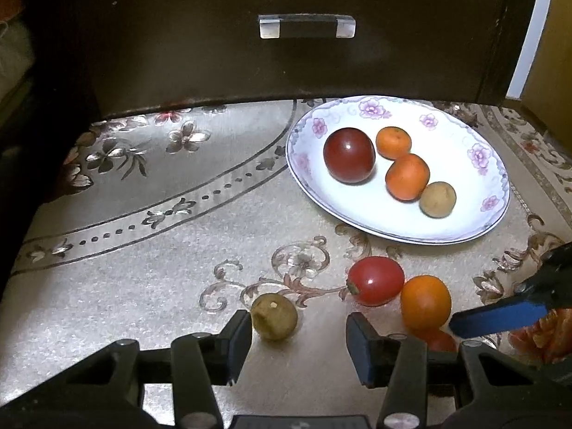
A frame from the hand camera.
Were the two exactly the same model, which would appear bigger in this gripper's view, the metal handle or the small tan fruit located at (274, 315)?
A. the small tan fruit
B. the metal handle
A
Which statement about distance from the camera is true: the metal handle is nearer or the small tan fruit located at (274, 315) is nearer?
A. the small tan fruit is nearer
B. the metal handle is nearer
A
